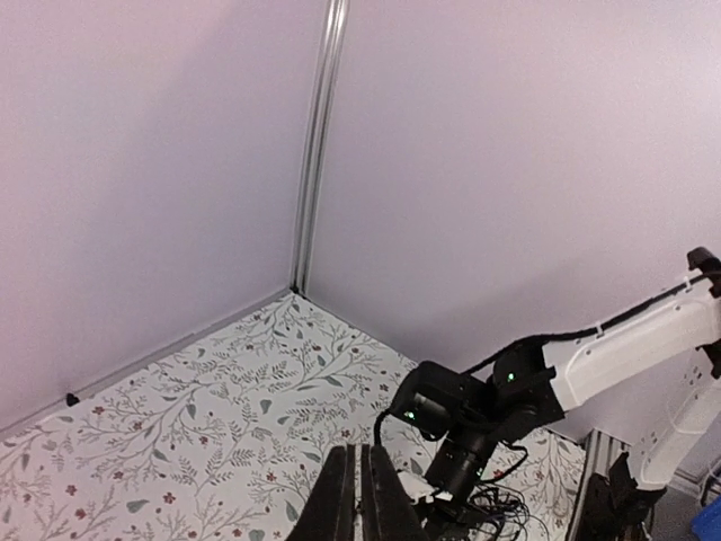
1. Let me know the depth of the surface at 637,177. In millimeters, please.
Roughly 467 mm.
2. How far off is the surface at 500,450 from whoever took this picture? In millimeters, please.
Estimated at 554 mm.
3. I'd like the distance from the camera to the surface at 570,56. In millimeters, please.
It's roughly 465 mm from the lens.
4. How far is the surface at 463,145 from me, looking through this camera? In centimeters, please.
I'd estimate 61.2 cm.
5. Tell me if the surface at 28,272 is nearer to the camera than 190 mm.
No.
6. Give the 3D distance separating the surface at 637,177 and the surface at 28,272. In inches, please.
34.7 in
